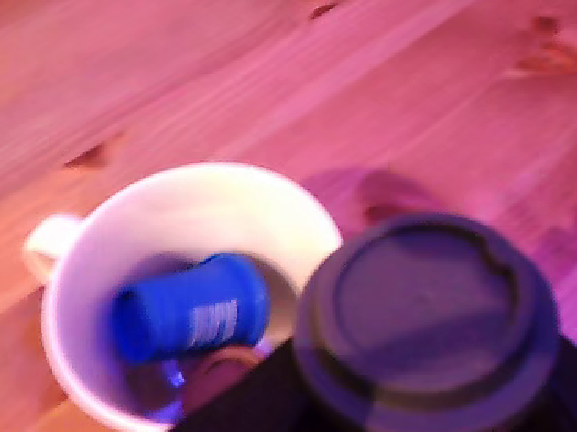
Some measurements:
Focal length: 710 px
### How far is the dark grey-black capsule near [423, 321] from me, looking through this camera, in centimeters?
about 8.6 cm

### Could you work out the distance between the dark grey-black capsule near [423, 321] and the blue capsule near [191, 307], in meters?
about 0.155 m

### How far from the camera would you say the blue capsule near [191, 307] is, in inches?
about 8.8 in

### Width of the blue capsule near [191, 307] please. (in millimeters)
about 27 mm

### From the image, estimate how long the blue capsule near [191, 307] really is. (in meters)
about 0.049 m

